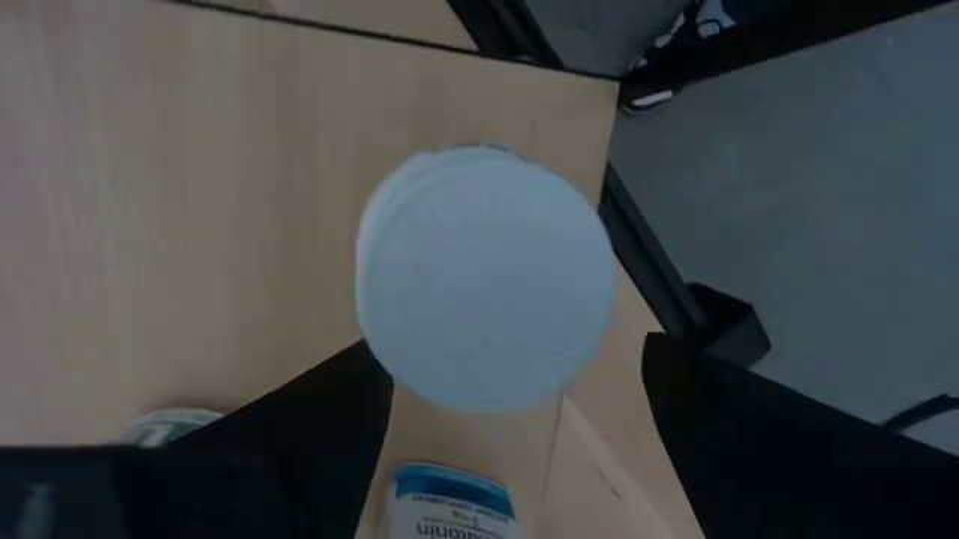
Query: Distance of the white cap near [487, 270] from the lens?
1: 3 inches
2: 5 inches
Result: 1
